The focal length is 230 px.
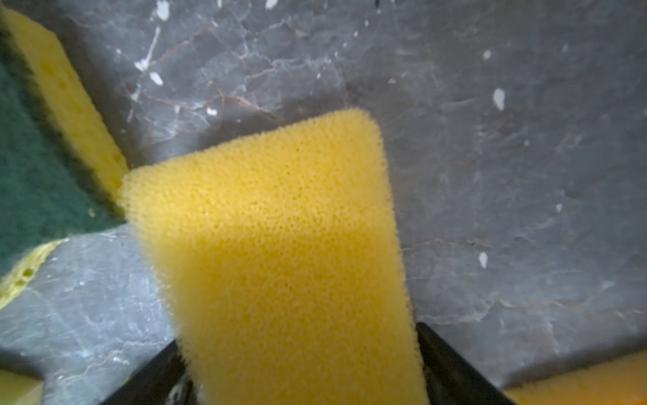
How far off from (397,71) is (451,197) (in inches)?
1.89

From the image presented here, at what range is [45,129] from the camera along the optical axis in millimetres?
62

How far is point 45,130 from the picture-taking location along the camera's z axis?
0.06 m

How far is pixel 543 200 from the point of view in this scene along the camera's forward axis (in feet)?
0.28

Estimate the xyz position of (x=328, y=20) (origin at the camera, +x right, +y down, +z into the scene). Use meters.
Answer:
(0.006, -0.057, 0.076)

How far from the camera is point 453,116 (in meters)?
0.08

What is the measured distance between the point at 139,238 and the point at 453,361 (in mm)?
118

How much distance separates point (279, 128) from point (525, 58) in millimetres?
88

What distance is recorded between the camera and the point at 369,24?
0.250 ft

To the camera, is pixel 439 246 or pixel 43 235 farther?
pixel 439 246

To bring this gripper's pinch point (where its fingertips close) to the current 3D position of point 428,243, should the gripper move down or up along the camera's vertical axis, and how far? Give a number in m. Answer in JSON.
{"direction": "up", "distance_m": 0.036}

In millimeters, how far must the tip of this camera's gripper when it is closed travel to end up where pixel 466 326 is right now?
66

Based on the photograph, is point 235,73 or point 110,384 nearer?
point 235,73

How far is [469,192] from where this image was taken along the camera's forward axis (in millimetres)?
86

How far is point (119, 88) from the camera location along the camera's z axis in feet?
0.26

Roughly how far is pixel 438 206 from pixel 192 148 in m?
0.09

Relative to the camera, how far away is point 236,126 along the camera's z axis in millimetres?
82

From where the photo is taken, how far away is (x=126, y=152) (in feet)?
0.27

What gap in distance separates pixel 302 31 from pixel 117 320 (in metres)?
0.13

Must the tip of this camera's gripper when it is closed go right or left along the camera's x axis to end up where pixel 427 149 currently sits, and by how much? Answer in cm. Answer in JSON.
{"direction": "right", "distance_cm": 4.2}

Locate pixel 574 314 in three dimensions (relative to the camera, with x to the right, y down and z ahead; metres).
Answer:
(0.111, 0.043, 0.095)

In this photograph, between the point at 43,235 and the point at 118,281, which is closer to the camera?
the point at 43,235

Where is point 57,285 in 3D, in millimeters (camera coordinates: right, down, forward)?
(-103, 31, 92)

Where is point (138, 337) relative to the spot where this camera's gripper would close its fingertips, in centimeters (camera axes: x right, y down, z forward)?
(-7.4, 0.3, 0.1)

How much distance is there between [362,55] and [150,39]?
0.236 ft
